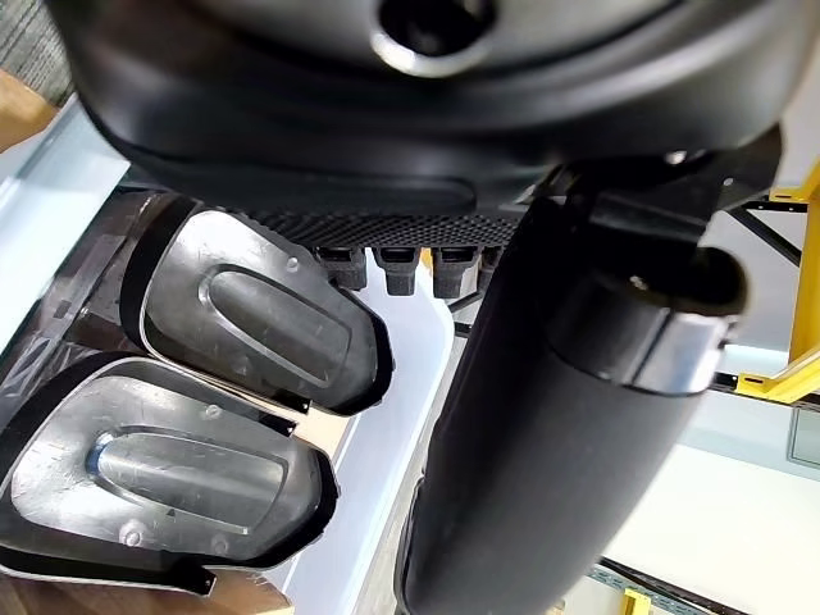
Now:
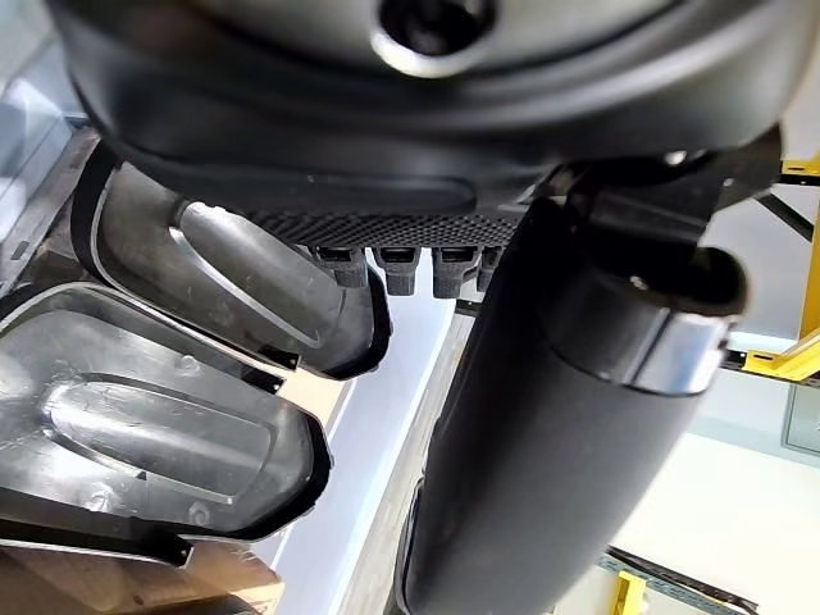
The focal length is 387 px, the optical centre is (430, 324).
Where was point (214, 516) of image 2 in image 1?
[232, 547]
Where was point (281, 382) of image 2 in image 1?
[294, 425]
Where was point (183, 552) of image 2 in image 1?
[208, 582]
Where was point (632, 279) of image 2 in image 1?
on the gripper
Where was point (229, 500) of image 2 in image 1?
[246, 531]
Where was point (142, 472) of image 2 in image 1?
[172, 509]
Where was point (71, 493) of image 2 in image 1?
[111, 531]
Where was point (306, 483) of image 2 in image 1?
[315, 511]
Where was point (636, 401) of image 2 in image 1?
on the gripper
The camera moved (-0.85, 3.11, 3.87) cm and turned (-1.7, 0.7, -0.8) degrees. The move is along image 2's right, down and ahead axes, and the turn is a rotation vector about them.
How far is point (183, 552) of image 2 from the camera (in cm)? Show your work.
In image 1: (208, 582)
Lens distortion: small
Corrected for the turn = (208, 582) rotated by (1.7, -0.7, 0.8) degrees = (202, 564)
Shift in x = 202 − 183 = 19 px
Pixels from centre = 202 − 430 = -228 px
Depth = (focal length × move right − pixels from centre × move ahead) / shift = (387 × (-0.85) − (-228) × 3.87) / 19 = (-328.95 − (-882.36)) / 19 = 553.41 / 19 = 29.1 cm
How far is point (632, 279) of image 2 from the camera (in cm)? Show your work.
In image 1: it moves with the camera, so can't triangulate
Depth by eye ≈ 5.5 cm
